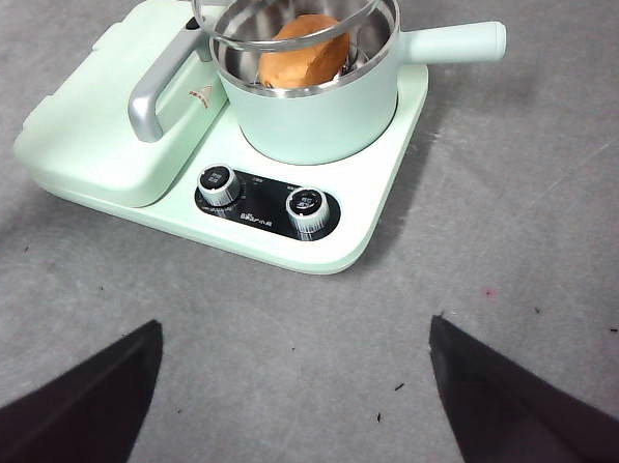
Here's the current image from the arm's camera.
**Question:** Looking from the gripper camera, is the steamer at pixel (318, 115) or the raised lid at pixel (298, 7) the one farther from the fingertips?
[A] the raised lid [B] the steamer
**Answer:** A

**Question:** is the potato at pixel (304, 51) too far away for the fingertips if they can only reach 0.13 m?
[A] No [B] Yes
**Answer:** B

